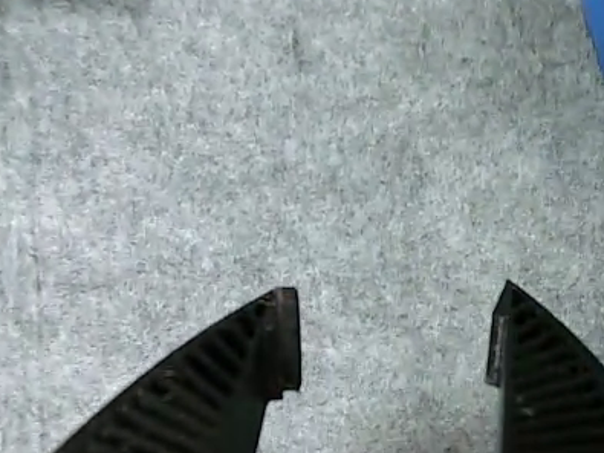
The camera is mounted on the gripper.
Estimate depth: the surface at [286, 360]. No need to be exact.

Roughly 13 centimeters.

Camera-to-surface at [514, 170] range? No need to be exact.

Roughly 22 centimeters.

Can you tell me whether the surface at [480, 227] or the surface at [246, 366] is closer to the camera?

The surface at [246, 366].

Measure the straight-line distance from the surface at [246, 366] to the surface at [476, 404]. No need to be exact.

Roughly 15 centimeters.

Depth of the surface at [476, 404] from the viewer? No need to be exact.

Roughly 23 centimeters.

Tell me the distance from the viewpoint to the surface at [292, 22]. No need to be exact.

Roughly 21 centimeters.

